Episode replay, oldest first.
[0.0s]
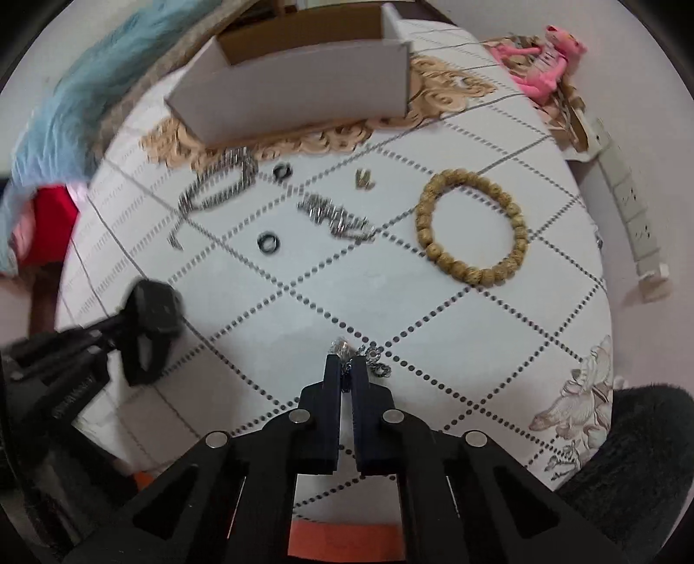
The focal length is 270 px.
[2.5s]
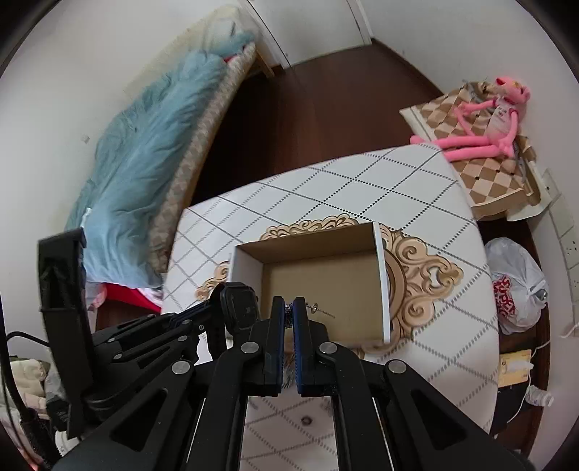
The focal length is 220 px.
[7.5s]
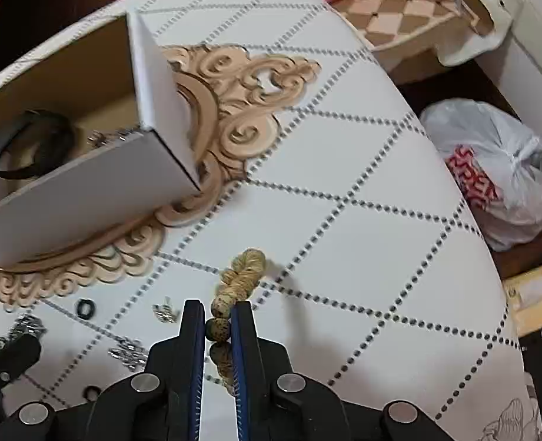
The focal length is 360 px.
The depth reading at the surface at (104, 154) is 16.1 centimetres.
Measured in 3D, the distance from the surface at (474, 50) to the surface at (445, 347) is 59.0 centimetres.
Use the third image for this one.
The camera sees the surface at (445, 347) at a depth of 16.7 centimetres.
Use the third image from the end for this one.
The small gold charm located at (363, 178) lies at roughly 16.5 centimetres from the camera.
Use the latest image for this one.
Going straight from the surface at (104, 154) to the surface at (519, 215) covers 58.4 centimetres.
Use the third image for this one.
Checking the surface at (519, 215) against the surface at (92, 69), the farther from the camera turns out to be the surface at (519, 215).
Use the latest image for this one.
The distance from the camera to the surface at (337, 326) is 18.2 centimetres.
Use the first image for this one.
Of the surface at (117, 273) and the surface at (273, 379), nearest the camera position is the surface at (273, 379).
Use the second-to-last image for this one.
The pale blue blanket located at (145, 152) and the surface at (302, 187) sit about 56.0 centimetres from each other.
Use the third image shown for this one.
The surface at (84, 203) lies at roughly 19.1 centimetres from the camera.
